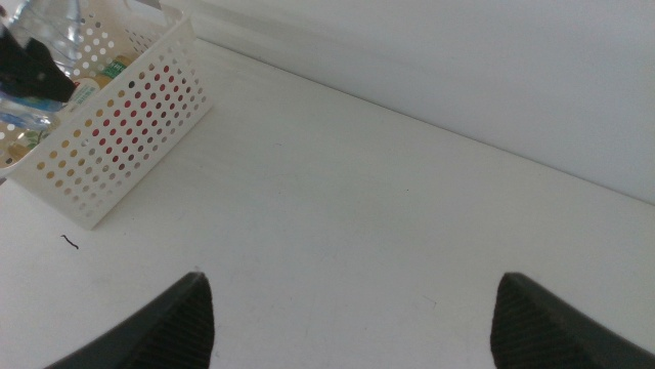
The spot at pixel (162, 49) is 13.5 cm above the table.
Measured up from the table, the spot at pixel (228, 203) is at 0.0 cm.
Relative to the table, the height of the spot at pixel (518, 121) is 4.7 cm.
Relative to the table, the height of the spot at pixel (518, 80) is 10.5 cm.
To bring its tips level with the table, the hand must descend 35.2 cm.
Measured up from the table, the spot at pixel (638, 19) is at 20.9 cm.
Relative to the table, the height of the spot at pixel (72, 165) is 10.1 cm.
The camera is 46.9 cm above the table.
